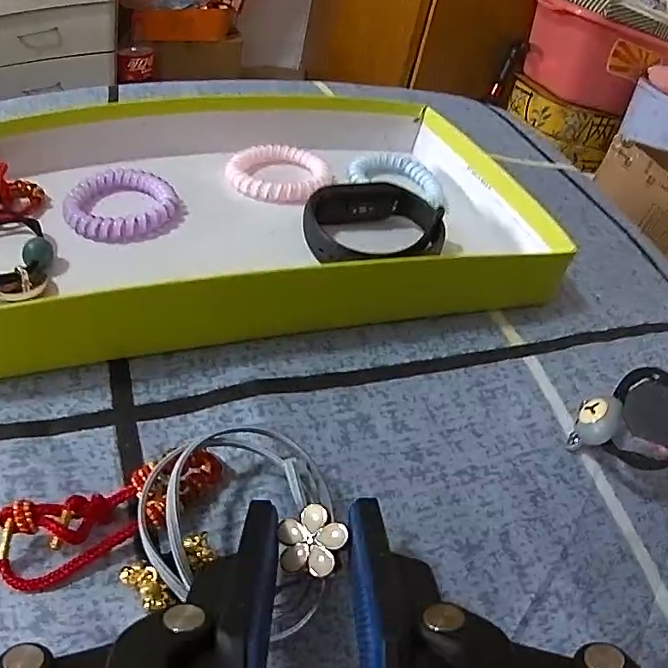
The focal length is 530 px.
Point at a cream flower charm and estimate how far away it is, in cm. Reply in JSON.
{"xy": [310, 538], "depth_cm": 12.6}
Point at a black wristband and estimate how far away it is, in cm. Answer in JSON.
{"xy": [340, 205], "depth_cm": 22.8}
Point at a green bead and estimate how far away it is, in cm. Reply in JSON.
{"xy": [39, 251], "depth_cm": 18.3}
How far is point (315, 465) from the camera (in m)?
0.16
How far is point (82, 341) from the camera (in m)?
0.16
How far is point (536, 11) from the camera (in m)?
0.82
